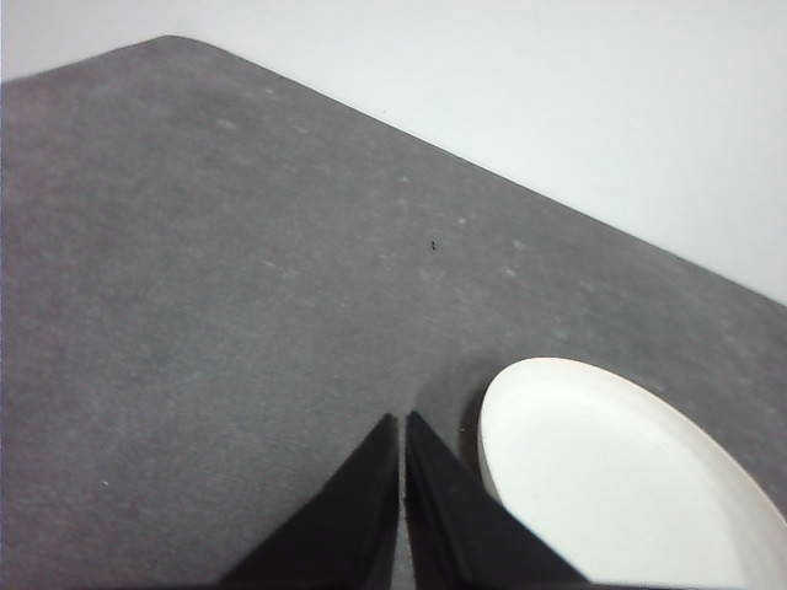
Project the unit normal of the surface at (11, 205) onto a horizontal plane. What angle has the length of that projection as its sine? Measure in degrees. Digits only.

0

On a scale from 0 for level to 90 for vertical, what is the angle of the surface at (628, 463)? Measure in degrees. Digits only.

1

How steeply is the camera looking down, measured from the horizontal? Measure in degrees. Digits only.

32

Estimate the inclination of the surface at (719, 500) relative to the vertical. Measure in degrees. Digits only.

61

